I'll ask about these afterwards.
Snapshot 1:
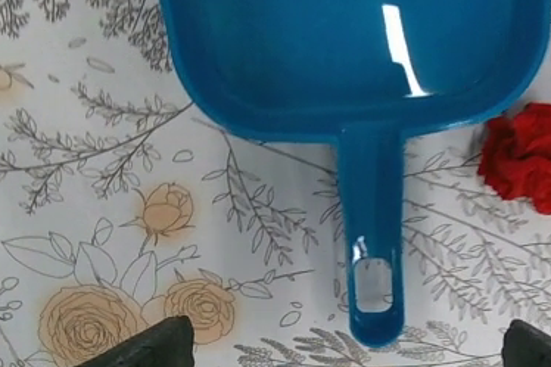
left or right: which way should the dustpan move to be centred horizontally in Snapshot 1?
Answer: Left.
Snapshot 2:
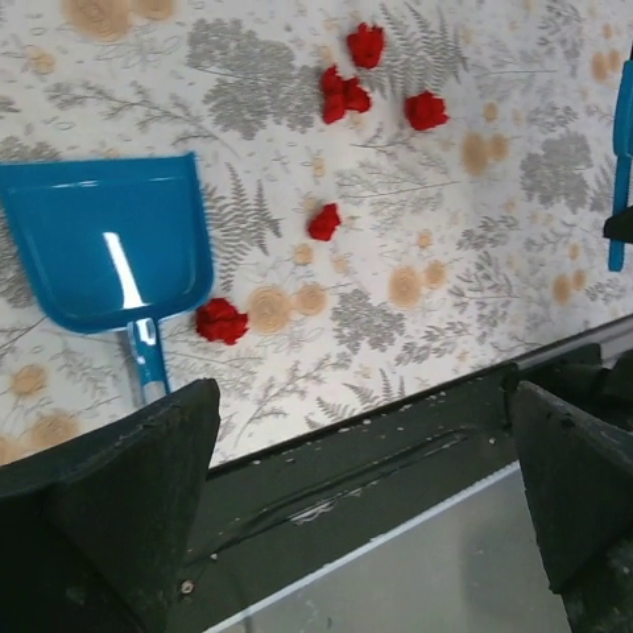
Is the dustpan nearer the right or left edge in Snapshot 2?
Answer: Left.
